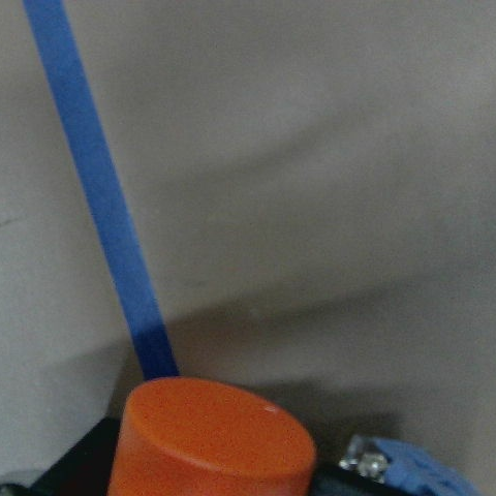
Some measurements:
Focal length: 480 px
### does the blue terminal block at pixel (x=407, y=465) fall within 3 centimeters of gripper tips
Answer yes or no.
no

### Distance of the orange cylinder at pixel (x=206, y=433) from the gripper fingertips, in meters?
The fingertips are 0.054 meters from the orange cylinder at pixel (x=206, y=433).

